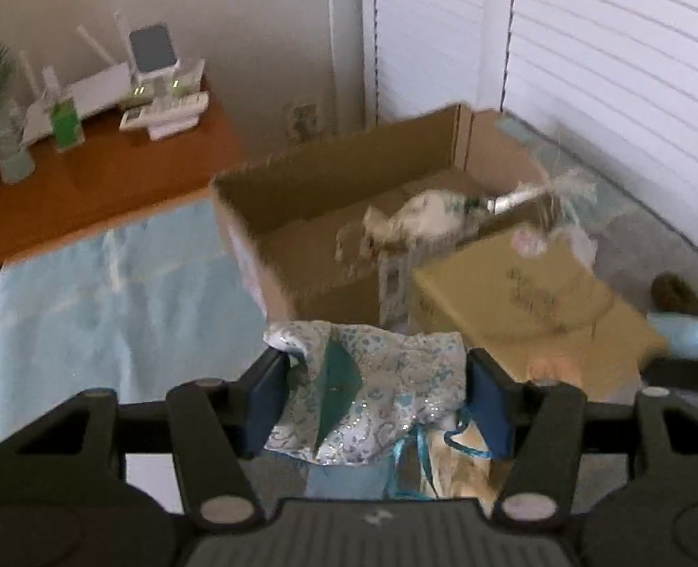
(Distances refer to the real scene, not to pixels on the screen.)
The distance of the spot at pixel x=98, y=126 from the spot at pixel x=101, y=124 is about 0.3 inches.
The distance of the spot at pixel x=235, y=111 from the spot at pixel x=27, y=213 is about 20.7 inches.
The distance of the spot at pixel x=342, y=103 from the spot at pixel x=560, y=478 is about 42.3 inches.
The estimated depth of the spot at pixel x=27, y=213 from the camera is 22.5 inches.
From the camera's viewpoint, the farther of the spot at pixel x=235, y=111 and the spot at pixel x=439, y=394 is the spot at pixel x=235, y=111.
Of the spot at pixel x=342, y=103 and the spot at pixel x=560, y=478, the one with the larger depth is the spot at pixel x=342, y=103.
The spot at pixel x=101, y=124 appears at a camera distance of 28.7 inches.
